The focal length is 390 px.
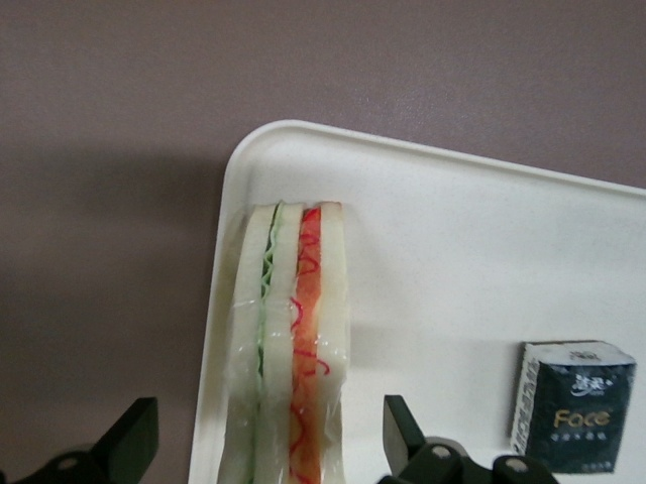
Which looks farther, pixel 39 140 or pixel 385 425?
pixel 39 140

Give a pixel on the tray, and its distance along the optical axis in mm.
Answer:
(454, 272), 218 mm

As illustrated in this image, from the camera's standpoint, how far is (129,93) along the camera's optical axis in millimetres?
196

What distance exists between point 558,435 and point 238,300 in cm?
19.0

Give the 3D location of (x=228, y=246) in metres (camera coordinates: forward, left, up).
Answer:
(0.210, 0.052, 0.000)

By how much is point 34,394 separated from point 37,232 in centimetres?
10.0

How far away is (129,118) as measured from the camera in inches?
7.81

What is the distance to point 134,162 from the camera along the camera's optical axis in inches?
8.00

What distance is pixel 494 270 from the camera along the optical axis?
21.8 cm

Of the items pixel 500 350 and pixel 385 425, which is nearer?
pixel 385 425

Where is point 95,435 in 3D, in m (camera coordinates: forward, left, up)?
(0.239, 0.141, -0.116)

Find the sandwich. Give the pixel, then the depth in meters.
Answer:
[293, 348], 0.146 meters

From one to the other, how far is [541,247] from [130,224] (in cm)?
22.5

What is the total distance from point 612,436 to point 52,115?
1.122ft

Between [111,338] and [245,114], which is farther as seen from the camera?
[111,338]

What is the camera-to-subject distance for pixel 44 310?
220mm

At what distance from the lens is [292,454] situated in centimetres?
14.0

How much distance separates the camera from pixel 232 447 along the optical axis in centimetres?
14.4

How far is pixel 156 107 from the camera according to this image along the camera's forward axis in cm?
19.7
